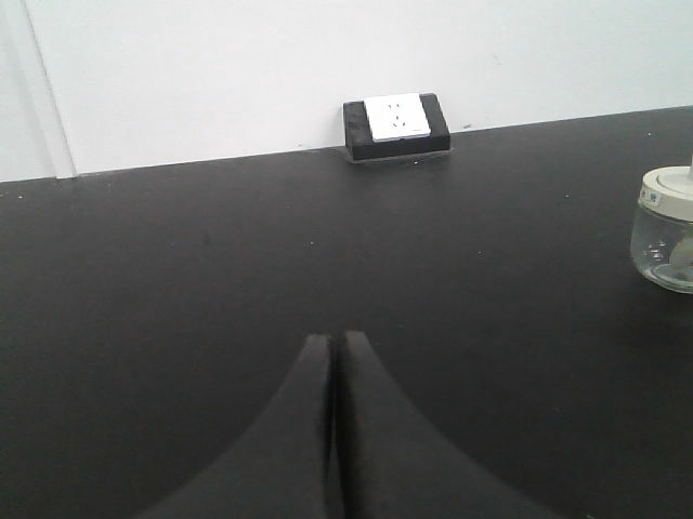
How far do you reckon the spot at (434, 500) is from the spot at (639, 48) (centimetres)? Answer: 97.8
Seen from the camera, which is farther off, the spot at (86, 334) or the spot at (663, 79)? Answer: spot at (663, 79)
Find the distance between the spot at (434, 500) and the camera. Measure in centimetres. Answer: 6.0
Find the distance between the spot at (663, 79) and the spot at (59, 24). Measure in centimetres. Answer: 93.5
